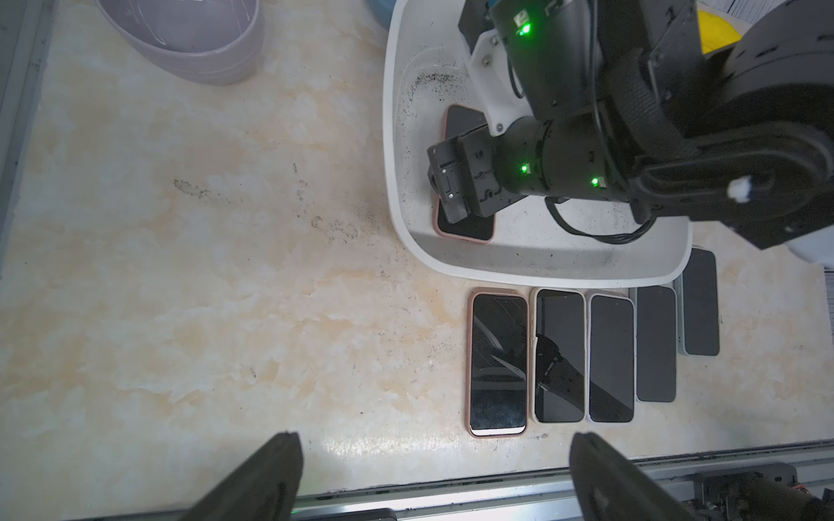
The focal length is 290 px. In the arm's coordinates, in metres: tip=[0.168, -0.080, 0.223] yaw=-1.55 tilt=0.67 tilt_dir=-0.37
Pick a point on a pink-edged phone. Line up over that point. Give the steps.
Pink-edged phone: at (461, 118)
Going straight down, the gripper lands at: (364, 354)
Error right in the image ≈ 0.106 m
Error up in the image ≈ 0.252 m
Image right, in the arm's axes = (cos(yaw), sin(yaw)) = (cos(-1.55), sin(-1.55)) = (0.021, -1.000)
Image up, in the arm's axes = (-sin(yaw), cos(yaw)) = (1.000, 0.021)
Move = error right × image right + error up × image up = 0.106 × (0.021, -1.000) + 0.252 × (1.000, 0.021) = (0.254, -0.101) m
New position = tip + move = (0.168, -0.080) + (0.254, -0.101) = (0.422, -0.181) m
Distance to move = √(0.254² + (-0.101)²) = 0.273 m
Lined up before the move (within 0.02 m)? 0.273 ≥ 0.02, so no
